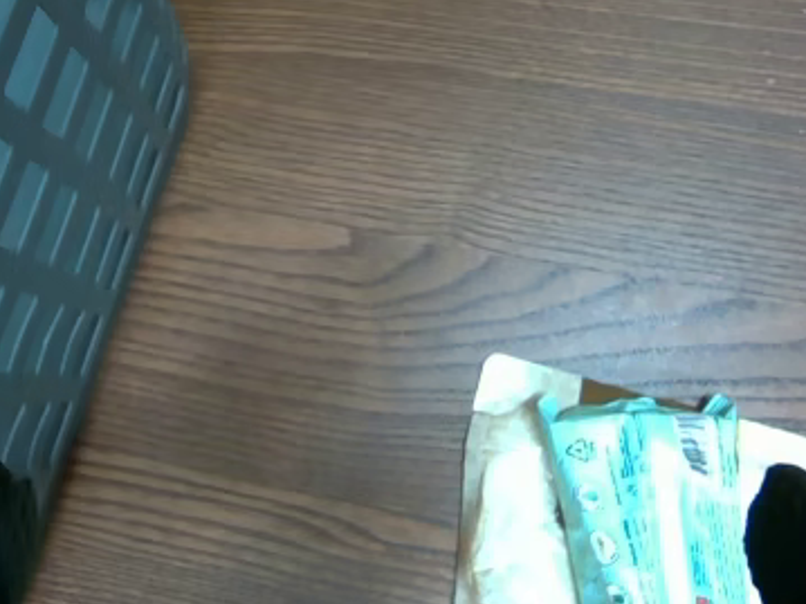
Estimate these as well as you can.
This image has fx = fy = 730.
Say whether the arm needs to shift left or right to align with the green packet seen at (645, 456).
right
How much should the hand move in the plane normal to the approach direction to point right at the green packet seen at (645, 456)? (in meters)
right by 0.108 / down by 0.127
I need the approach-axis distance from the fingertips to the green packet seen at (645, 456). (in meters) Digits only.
0.149
